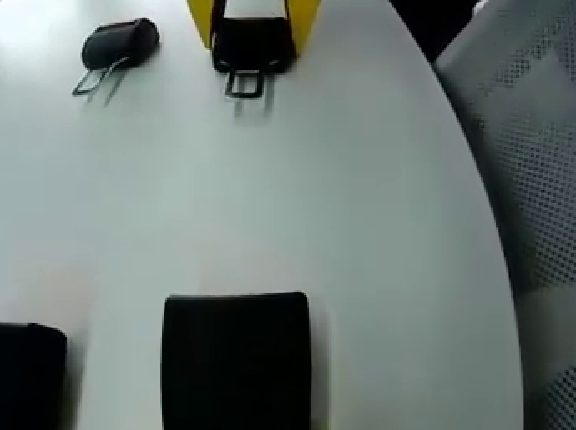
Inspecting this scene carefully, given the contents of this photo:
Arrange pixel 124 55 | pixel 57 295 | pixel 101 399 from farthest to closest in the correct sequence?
pixel 124 55 > pixel 57 295 > pixel 101 399

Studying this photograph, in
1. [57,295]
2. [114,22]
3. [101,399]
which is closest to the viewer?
[101,399]

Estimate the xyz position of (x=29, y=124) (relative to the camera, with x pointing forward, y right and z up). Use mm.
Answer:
(206, -185, 78)

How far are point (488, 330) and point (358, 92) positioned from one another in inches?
6.12

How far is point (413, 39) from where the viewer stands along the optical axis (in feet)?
0.859

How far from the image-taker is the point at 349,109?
0.205m

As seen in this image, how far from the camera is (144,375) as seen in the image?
123 millimetres

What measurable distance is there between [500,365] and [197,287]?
0.144 metres

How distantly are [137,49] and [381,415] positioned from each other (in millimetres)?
271

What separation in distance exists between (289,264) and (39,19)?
1.505 feet

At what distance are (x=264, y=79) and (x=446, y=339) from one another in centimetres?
18.1

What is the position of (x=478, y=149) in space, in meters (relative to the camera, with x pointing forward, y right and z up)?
(0.215, 0.131, 0.050)

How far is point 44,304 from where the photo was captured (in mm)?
136

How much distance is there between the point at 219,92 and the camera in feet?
0.691

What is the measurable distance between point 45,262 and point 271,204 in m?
0.119

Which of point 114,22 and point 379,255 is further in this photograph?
point 114,22

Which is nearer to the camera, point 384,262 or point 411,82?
point 384,262

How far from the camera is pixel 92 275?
14.5 centimetres

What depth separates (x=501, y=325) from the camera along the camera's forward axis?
0.141m

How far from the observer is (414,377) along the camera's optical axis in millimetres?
128

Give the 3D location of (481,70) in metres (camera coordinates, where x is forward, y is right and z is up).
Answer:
(0.209, 0.138, 0.107)

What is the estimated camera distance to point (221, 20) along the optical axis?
22.0cm

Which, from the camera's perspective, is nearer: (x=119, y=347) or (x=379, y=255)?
(x=119, y=347)
